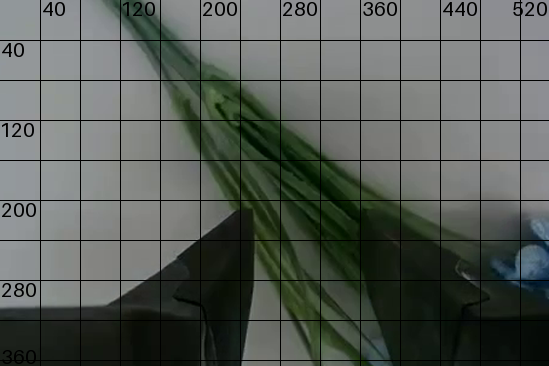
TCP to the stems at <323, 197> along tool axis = 1 cm
